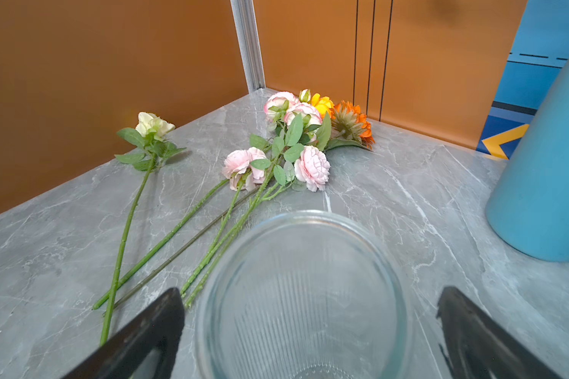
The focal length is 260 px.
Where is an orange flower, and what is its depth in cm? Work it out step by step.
Location: (352, 127)
Edge pixels: (331, 116), (371, 129)
Apparent span = √((371 − 331)² + (129 − 116)²) = 42 px
True span ≈ 8.2 cm
Depth = focal length × true span ÷ apparent span = 260 × 8.2 ÷ 42 = 50.8 cm
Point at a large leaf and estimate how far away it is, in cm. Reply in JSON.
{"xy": [130, 135], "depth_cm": 52.7}
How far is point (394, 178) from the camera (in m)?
0.423
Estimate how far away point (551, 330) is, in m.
0.243
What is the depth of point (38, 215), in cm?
40.3
